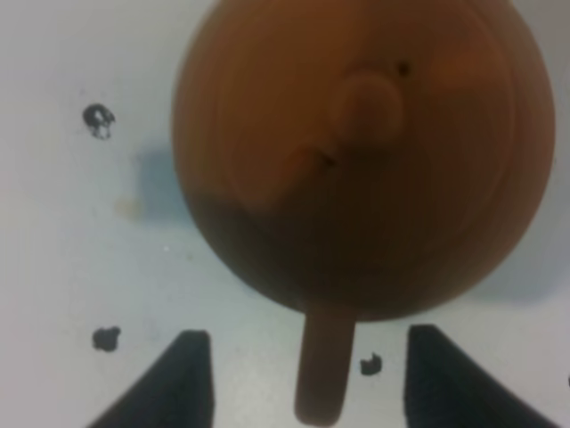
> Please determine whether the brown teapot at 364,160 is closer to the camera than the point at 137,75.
yes
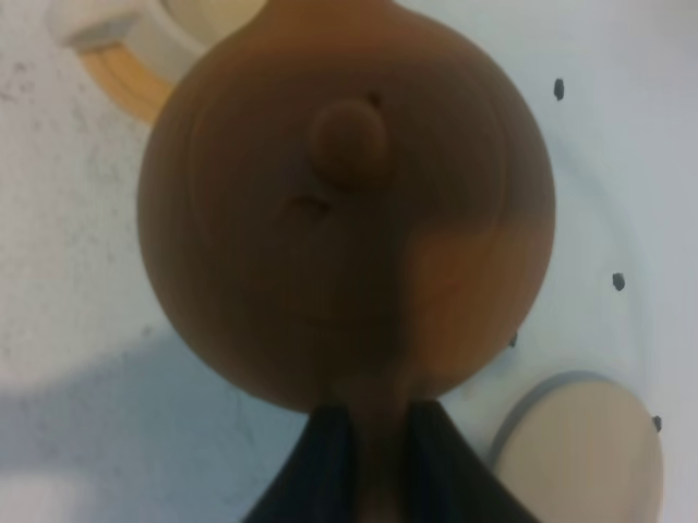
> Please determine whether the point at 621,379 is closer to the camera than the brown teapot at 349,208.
no
